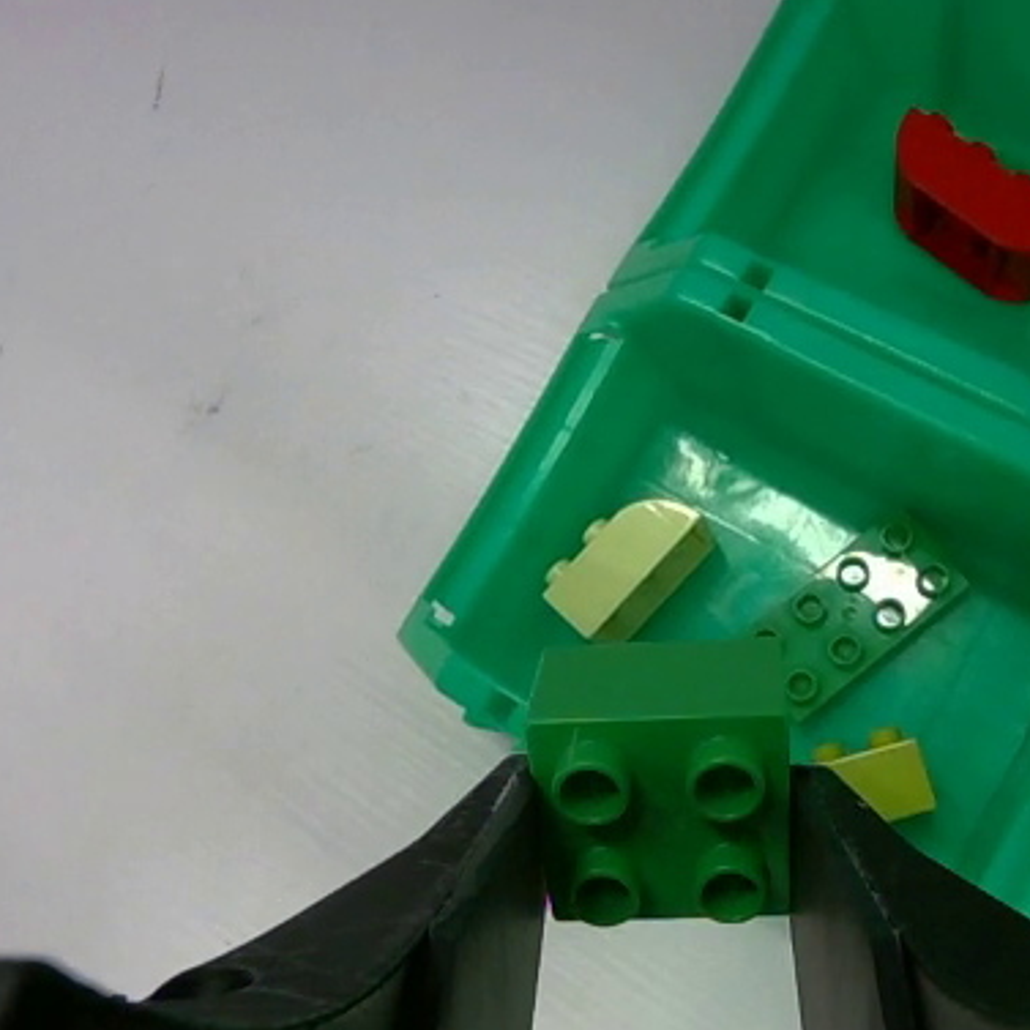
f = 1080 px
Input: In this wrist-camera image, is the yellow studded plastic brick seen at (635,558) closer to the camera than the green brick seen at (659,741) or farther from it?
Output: Farther
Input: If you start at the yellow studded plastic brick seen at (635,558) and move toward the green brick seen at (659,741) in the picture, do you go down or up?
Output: Down
